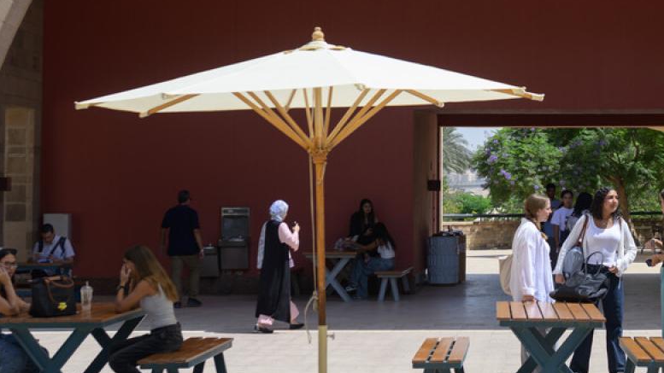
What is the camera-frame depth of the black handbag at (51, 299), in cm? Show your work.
Edges: (30, 297), (78, 297)
True size across the view ~ 28.4 cm
Apparent size = 78 - 30 = 48 px
Focal length ~ 1320 px
Distance = focal length * true size / apparent size = 1320 * 28.4 / 48 = 781.0 cm
